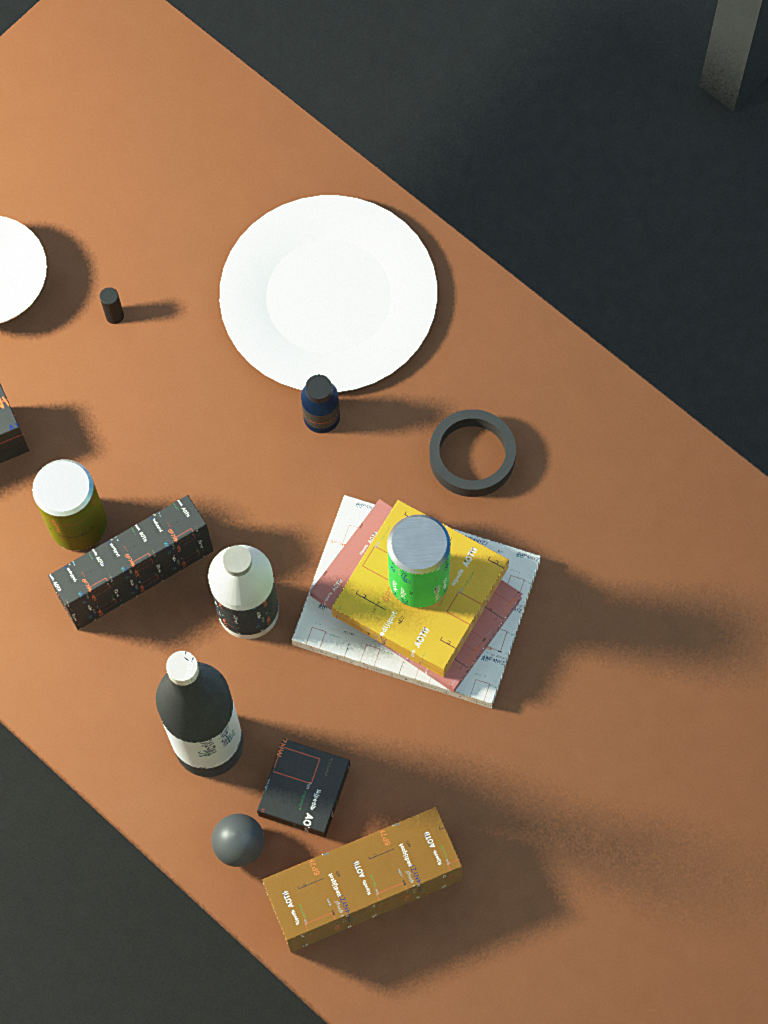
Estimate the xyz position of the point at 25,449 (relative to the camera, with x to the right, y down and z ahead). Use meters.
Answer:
(-0.410, -0.072, 2.578)

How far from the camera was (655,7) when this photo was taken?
11.682ft

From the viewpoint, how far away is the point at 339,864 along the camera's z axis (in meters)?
2.343

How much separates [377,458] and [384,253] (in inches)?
10.13

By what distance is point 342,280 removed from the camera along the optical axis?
8.704 ft

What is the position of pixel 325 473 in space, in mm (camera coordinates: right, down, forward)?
(-67, -44, 2573)

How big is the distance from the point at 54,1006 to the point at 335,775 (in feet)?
2.694

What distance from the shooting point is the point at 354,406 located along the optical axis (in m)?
2.601

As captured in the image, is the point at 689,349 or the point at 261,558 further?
the point at 689,349

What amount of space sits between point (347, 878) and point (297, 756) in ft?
0.523

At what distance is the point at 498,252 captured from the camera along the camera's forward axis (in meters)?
3.416

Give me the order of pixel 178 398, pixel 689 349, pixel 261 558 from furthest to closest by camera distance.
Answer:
pixel 689 349, pixel 178 398, pixel 261 558

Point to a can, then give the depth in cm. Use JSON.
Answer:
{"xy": [70, 504], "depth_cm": 243.4}

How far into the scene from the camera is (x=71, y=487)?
2441mm

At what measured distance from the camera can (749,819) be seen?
2428mm

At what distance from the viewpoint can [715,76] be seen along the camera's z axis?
11.315 ft

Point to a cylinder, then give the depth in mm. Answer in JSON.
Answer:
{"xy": [111, 305], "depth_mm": 2594}

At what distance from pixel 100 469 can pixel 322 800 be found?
471mm

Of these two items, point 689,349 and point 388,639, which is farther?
point 689,349
